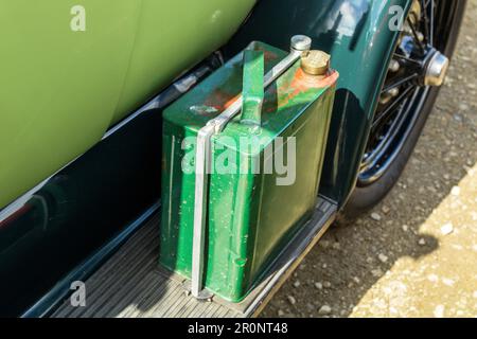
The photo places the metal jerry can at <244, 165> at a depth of 1.47 m.
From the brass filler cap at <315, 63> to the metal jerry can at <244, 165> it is 0.23 m.
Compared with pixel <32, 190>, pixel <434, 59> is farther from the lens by 0.60 m.
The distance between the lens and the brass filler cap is 1.61 m.
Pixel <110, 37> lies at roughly 1.38 m from the camera.
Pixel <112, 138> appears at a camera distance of 1.57 m.
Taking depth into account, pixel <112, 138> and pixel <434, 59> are 0.77 m apart.
